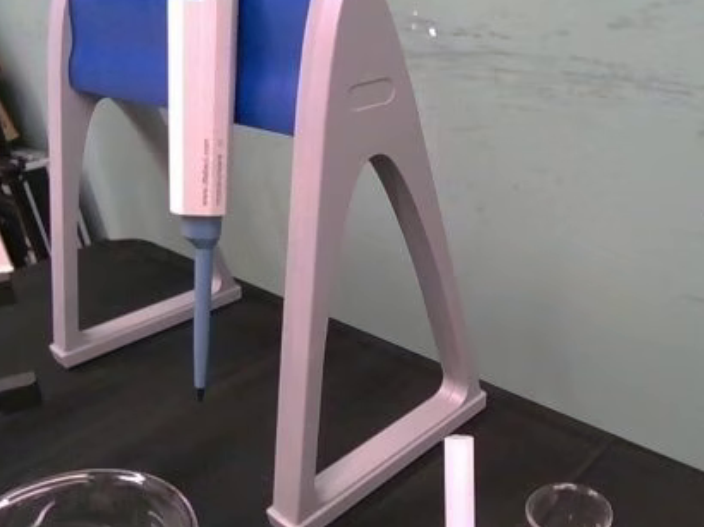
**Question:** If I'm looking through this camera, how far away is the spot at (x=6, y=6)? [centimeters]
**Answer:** 154.8 cm.

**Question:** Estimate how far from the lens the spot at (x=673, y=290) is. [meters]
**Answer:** 0.627 m.

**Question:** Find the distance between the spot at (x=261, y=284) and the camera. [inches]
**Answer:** 46.4 in.

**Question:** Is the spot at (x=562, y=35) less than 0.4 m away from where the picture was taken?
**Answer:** No.

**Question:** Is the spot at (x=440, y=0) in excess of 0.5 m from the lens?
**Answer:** Yes.

